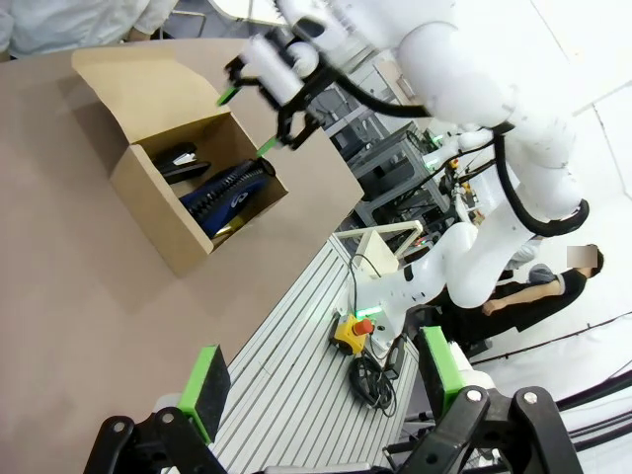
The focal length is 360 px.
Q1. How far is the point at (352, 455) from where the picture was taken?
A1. ~0.769 m

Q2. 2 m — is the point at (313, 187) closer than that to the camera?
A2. Yep

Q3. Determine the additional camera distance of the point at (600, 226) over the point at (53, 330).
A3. ~2.914 m

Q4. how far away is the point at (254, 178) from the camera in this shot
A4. ~0.545 m

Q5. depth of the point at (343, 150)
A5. ~2.771 m

